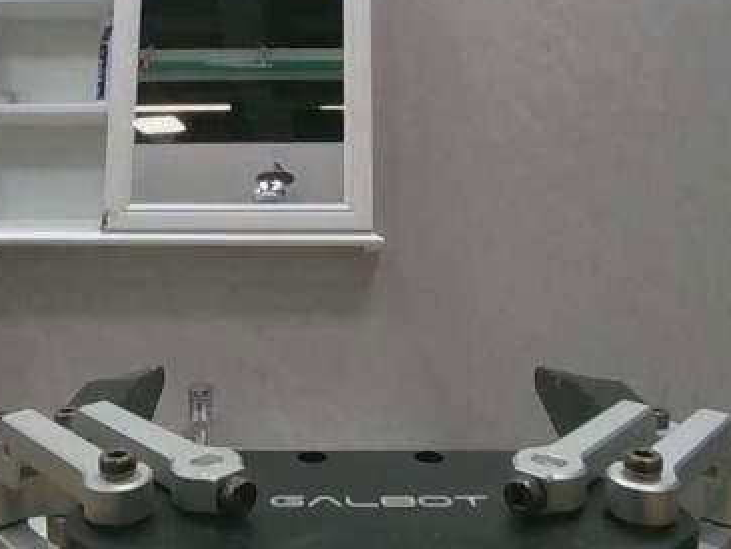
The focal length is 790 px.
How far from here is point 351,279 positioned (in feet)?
4.752

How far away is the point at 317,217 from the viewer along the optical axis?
1.342 metres

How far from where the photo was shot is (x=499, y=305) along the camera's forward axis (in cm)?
144.8

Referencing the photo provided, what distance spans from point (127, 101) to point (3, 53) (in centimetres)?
32.2

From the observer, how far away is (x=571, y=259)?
1.452 m

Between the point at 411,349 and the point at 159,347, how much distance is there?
0.461 metres

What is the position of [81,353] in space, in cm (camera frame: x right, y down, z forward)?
(-52.7, 14.6, 143.4)

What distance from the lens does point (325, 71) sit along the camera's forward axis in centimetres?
138.9

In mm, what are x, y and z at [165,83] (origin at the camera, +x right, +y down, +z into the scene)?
(-366, -349, 1384)

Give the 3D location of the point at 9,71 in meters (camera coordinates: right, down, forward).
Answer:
(-0.698, -0.397, 1.456)

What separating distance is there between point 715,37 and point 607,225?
16.51 inches

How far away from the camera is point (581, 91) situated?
147.1cm

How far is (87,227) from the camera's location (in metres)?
1.350

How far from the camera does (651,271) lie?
1450 mm

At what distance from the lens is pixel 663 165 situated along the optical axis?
146.2 cm

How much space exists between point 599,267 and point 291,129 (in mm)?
611

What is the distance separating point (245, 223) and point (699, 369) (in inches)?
33.14

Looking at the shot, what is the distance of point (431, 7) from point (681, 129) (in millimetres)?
519
